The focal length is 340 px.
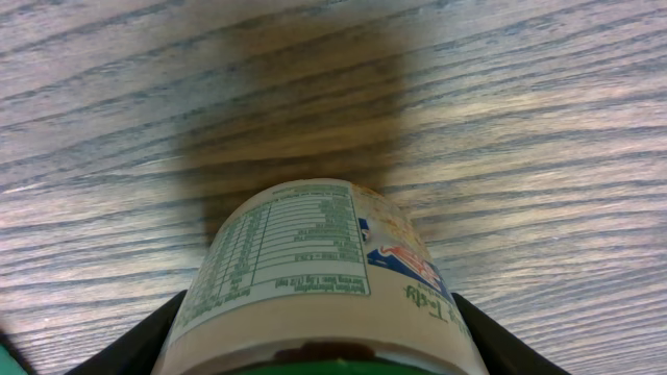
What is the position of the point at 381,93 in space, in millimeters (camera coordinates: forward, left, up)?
(91, -14, 25)

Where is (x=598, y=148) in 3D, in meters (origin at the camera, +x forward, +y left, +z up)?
(0.101, -0.081, 0.011)

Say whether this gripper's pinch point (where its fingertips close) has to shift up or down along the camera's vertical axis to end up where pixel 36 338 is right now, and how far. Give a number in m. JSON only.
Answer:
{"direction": "down", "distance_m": 0.020}

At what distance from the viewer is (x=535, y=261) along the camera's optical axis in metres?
0.12

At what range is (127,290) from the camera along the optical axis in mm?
115

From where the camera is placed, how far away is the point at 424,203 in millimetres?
106

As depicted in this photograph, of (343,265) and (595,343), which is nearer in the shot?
(343,265)

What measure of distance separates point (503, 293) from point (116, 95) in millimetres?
140

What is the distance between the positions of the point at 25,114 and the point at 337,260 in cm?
9.2

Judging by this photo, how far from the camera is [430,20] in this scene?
0.08 metres

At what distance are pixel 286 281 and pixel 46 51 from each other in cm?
8.4

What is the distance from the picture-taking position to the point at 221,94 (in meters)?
0.09

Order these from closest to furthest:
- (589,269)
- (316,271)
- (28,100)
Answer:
(316,271) < (28,100) < (589,269)

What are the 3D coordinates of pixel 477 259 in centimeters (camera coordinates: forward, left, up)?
(11.6, -5.1, -2.5)

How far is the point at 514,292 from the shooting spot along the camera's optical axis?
12.2 cm

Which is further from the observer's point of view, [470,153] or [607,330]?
[607,330]

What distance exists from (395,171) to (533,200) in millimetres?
47

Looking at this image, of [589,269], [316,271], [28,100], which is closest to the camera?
[316,271]

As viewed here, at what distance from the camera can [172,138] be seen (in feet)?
0.31

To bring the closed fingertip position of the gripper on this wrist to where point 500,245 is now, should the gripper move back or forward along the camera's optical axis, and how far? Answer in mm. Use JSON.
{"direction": "forward", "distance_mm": 19}

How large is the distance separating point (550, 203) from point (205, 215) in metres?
0.11

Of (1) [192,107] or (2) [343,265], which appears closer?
(2) [343,265]

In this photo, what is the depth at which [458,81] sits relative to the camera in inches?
3.57

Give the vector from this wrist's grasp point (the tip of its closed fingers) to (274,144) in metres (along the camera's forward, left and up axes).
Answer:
(0.001, 0.016, 0.047)

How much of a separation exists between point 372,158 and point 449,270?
0.05 m

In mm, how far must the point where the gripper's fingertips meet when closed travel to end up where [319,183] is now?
36

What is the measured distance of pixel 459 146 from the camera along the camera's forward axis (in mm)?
98
